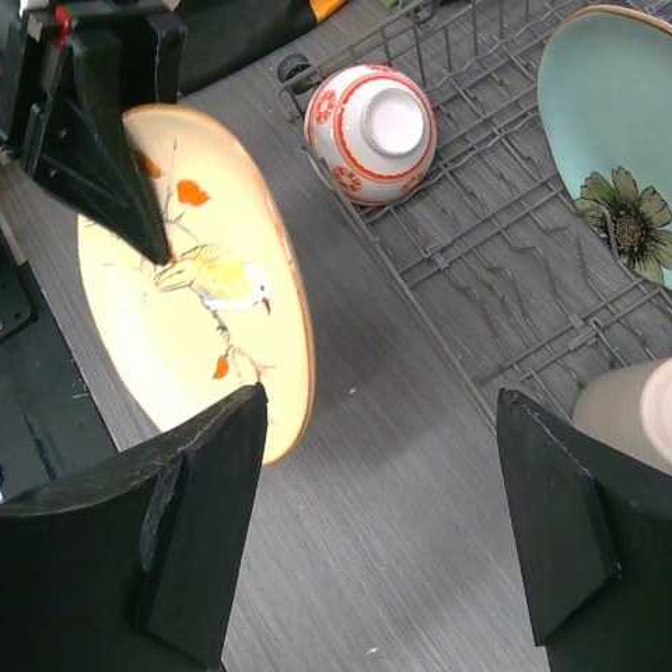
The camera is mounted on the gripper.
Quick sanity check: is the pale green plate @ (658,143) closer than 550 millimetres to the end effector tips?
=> yes
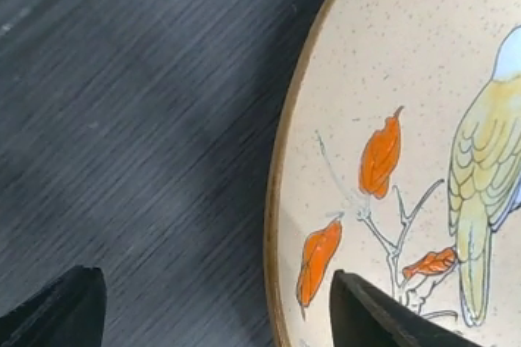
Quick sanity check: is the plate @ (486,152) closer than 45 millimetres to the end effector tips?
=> no
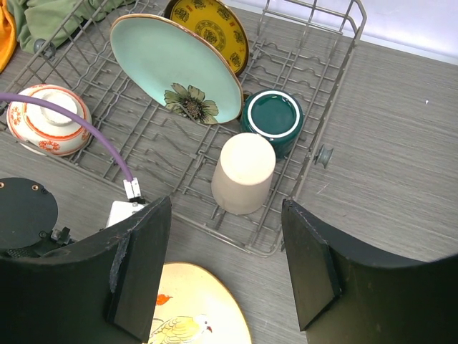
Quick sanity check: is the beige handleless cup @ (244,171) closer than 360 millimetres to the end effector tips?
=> yes
